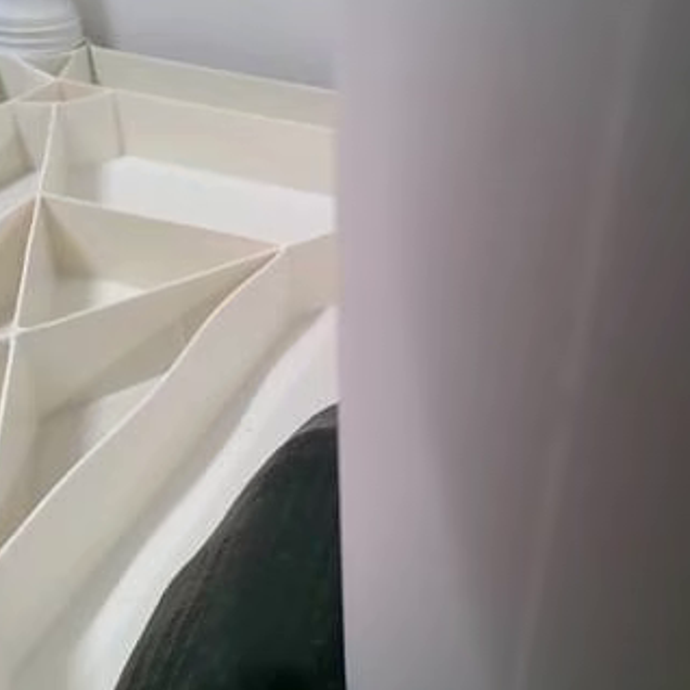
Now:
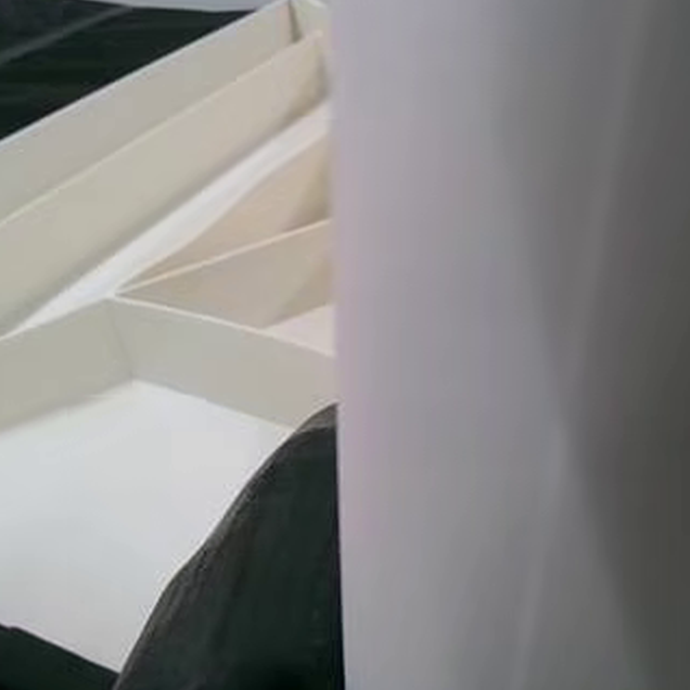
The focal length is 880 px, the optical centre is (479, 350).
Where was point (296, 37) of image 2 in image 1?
[0, 99]
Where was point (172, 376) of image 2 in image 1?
out of view
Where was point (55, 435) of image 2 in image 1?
out of view
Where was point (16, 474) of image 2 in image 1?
out of view
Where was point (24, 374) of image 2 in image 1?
out of view
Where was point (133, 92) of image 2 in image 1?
out of view
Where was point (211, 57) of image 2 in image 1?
out of view
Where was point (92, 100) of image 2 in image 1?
out of view
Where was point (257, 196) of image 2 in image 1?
out of view
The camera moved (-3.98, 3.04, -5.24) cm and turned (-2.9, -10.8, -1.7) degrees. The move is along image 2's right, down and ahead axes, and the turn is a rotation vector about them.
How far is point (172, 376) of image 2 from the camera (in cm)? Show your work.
In image 1: out of view, so can't triangulate
Depth by eye ≈ 26.0 cm
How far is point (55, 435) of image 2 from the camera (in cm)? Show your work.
In image 1: out of view, so can't triangulate
Depth by eye ≈ 24.2 cm
